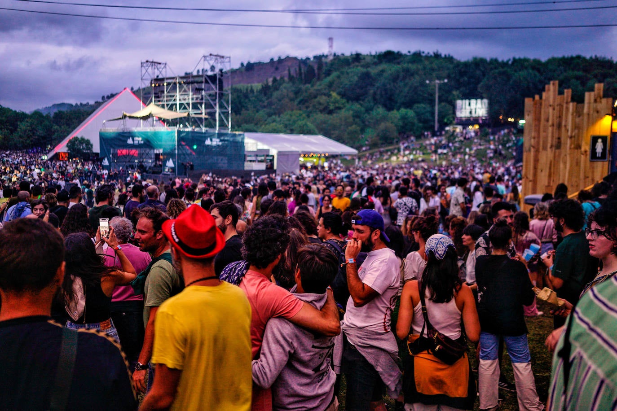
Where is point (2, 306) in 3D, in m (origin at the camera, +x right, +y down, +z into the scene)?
(-0.98, 0.32, 1.58)

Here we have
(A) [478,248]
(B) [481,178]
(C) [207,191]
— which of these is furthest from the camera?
(B) [481,178]

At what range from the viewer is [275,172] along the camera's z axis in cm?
3500

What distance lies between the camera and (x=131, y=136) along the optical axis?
83.6 feet

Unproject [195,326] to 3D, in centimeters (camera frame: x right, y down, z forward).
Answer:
(-43, 46, 189)

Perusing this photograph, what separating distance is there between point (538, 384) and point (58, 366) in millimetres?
5033

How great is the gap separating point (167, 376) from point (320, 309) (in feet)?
3.14

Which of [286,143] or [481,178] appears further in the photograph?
[286,143]

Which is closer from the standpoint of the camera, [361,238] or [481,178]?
[361,238]

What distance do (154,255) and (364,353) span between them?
1747 millimetres

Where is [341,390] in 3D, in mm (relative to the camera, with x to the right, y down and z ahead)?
(345, 1904, 5078)

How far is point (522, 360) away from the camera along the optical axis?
4117mm

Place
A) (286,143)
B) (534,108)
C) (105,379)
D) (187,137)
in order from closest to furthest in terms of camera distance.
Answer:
1. (105,379)
2. (534,108)
3. (187,137)
4. (286,143)

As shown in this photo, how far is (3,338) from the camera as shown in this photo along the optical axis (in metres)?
1.48

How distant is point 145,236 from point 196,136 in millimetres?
26225

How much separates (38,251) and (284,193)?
25.6ft

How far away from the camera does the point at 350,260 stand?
11.1 ft

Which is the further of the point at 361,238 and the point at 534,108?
the point at 534,108

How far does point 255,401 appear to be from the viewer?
251 cm

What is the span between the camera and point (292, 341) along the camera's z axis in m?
2.48

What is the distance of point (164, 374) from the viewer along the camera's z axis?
6.22ft

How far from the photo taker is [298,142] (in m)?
42.1

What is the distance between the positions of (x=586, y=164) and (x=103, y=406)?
1470 centimetres
